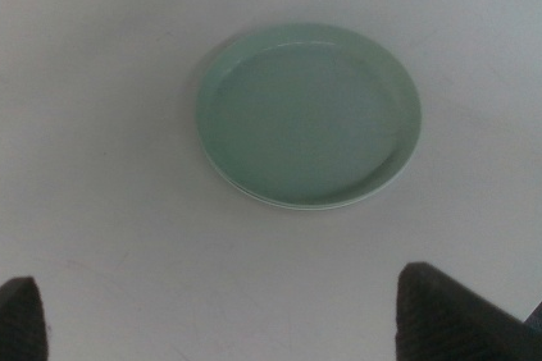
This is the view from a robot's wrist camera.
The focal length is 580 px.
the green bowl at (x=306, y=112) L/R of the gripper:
right
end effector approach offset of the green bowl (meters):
0.41
